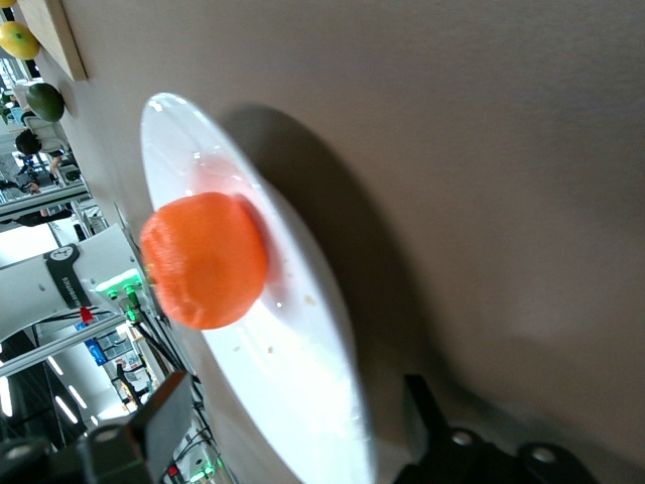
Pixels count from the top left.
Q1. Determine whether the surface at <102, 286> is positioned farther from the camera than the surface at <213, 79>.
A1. yes

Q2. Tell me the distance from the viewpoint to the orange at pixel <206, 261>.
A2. approximately 18.4 cm

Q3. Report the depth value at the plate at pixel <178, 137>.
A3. approximately 19.2 cm

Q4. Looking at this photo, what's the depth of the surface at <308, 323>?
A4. approximately 19.9 cm

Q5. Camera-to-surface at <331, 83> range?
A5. approximately 12.5 cm

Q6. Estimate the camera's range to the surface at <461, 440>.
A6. approximately 10.4 cm

